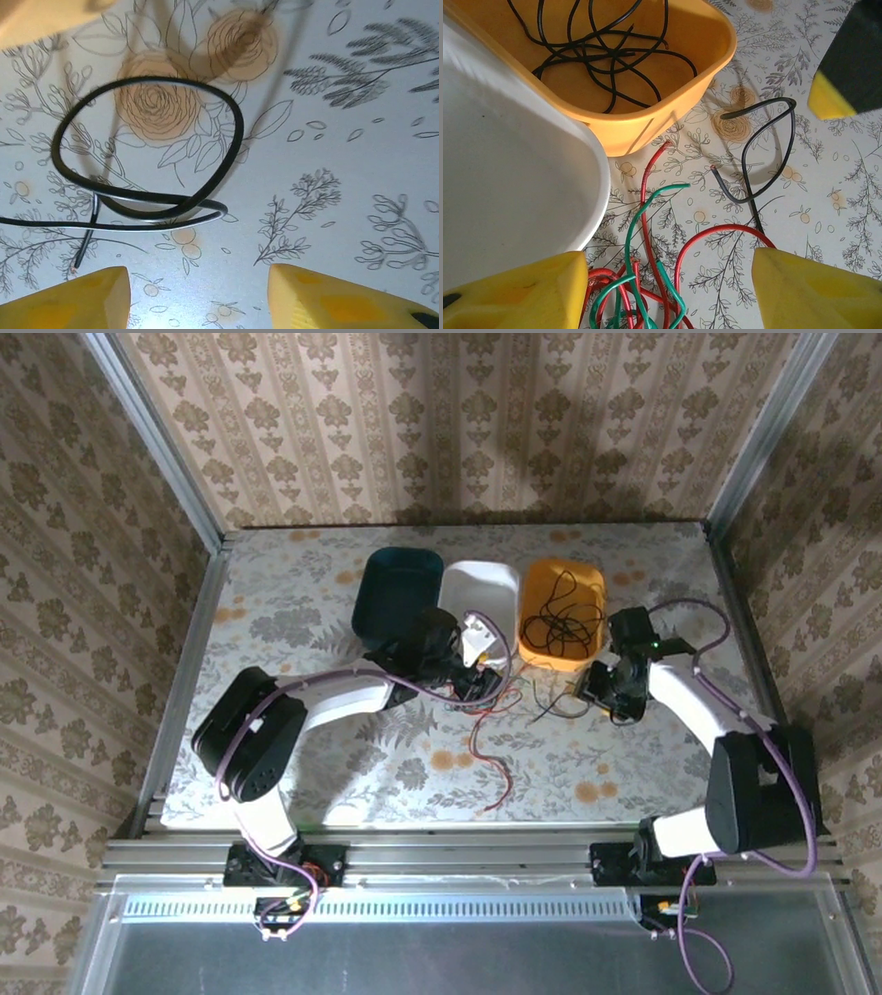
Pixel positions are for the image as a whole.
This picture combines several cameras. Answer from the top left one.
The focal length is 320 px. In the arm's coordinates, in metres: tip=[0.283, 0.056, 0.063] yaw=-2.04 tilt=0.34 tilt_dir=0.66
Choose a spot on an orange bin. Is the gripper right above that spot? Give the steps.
Orange bin: at (21, 2)
Going straight down, the gripper lands at: (234, 204)
Gap right in the picture ≈ -0.036 m
Gap up in the picture ≈ 0.074 m
Picture right, in the arm's axes = (cos(yaw), sin(yaw)) = (cos(-2.04), sin(-2.04)) = (-0.452, -0.892)
Picture up, in the arm's axes = (-sin(yaw), cos(yaw)) = (0.892, -0.452)
Move = gap right × picture right + gap up × picture up = -0.036 × (-0.452, -0.892) + 0.074 × (0.892, -0.452) = (0.082, -0.001) m
New position = tip + move = (0.283, 0.056) + (0.082, -0.001) = (0.365, 0.055) m
Length of the move = √(0.082² + (-0.001)²) = 0.082 m
Lined up (within 0.02 m)? 0.082 ≥ 0.02, so no
